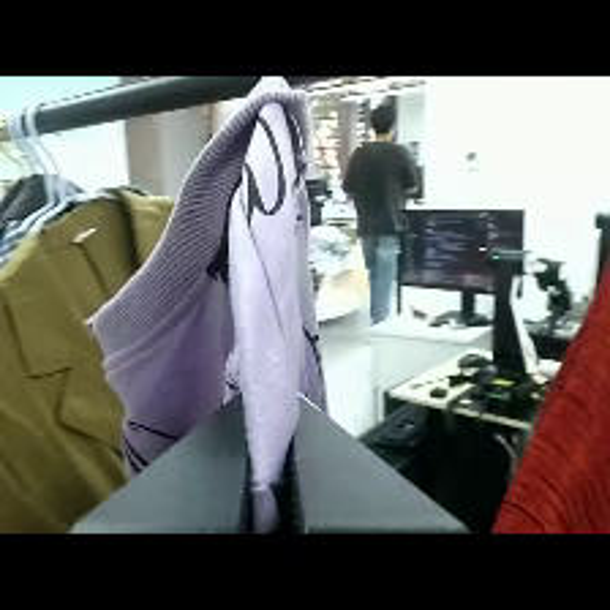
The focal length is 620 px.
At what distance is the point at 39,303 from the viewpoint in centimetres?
46.0

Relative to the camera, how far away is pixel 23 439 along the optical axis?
436 mm

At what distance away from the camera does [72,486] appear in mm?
450

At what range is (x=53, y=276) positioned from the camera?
47.5cm

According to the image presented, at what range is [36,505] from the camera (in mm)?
434

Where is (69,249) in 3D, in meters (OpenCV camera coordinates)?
(-0.155, -0.070, 0.496)

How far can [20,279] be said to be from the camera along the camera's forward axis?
0.452m

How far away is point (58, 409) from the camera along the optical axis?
0.457 metres

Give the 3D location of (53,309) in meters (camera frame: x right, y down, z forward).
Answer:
(-0.158, -0.021, 0.468)

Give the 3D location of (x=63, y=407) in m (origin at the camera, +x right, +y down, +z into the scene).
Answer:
(-0.147, 0.051, 0.459)

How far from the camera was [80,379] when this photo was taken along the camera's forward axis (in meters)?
0.473

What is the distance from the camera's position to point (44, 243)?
47.9 centimetres
